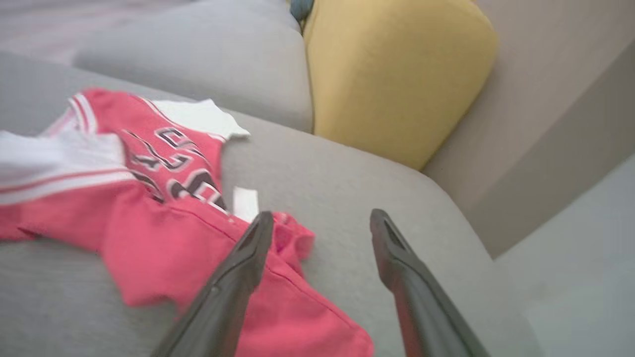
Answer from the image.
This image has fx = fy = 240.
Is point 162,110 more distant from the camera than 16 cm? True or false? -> True
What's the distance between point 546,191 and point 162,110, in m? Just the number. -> 0.752
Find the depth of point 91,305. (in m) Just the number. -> 0.164
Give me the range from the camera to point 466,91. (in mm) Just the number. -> 537
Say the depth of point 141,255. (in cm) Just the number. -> 16.1
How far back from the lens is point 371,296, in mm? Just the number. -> 248
